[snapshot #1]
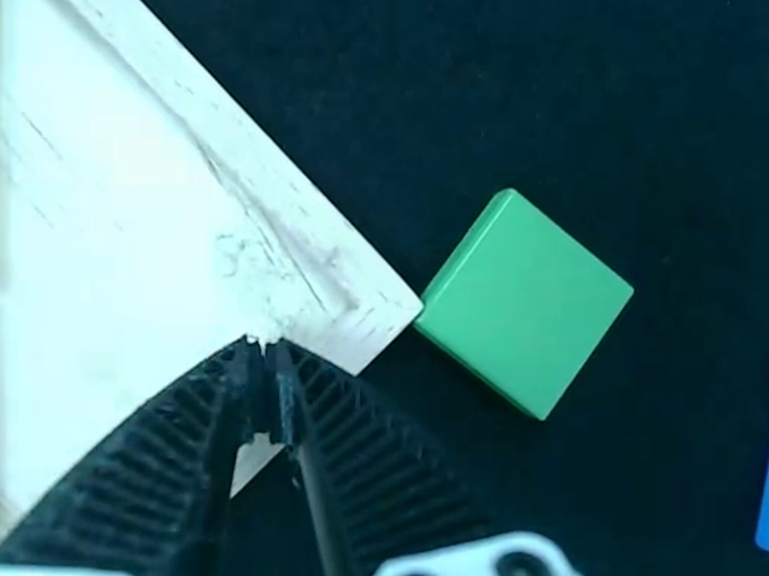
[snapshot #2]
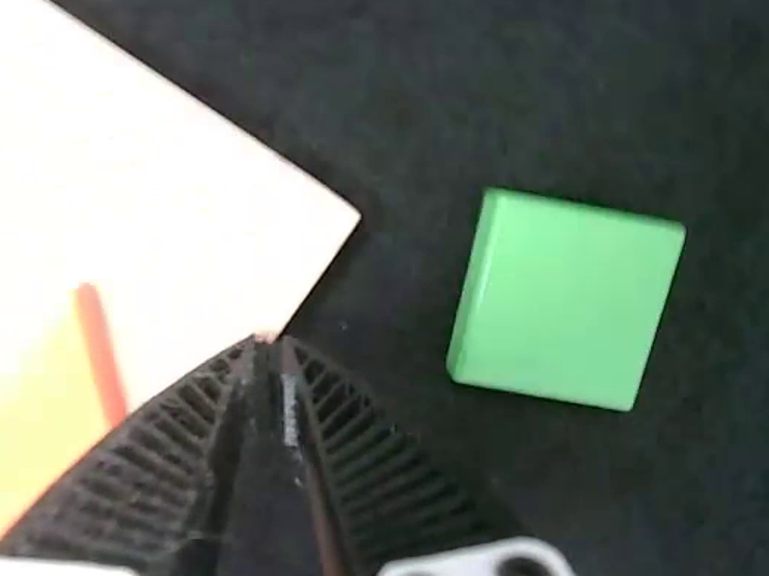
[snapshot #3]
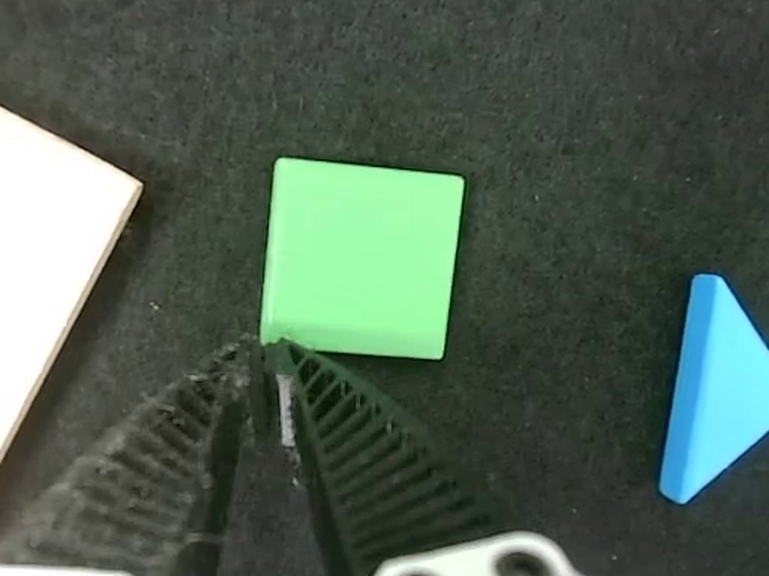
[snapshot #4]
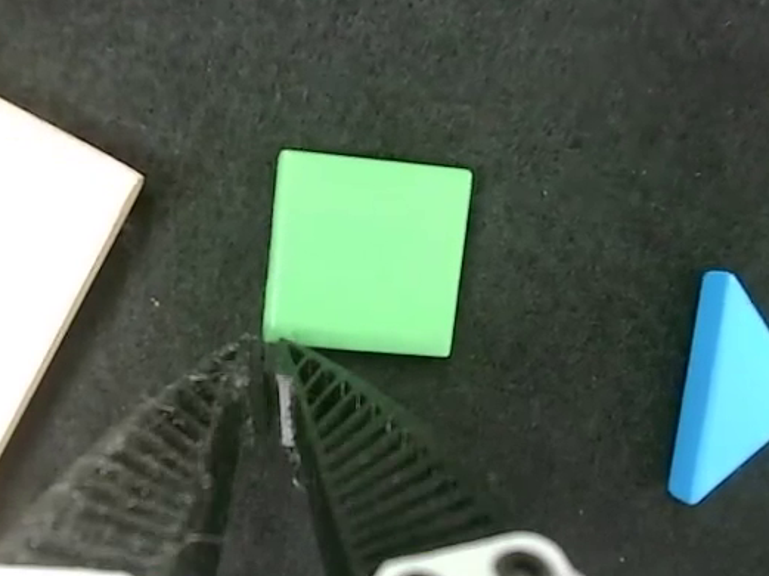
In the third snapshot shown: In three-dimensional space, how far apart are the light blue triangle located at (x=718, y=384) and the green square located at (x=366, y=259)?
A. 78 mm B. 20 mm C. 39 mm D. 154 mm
A
